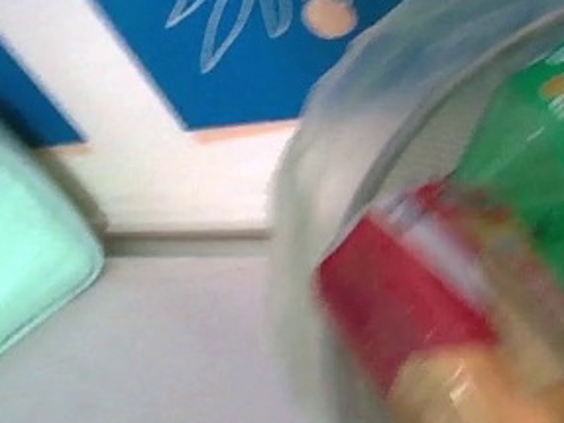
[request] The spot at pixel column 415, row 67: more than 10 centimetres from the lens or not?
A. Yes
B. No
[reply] A.
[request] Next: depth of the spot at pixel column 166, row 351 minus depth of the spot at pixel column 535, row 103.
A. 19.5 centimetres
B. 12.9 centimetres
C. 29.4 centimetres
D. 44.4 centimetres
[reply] D.
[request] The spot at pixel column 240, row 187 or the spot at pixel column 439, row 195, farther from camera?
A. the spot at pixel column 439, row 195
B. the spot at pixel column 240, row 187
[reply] B.
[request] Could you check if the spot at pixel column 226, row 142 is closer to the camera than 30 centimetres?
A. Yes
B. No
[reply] B.
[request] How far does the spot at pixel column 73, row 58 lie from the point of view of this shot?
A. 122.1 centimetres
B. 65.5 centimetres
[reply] B.
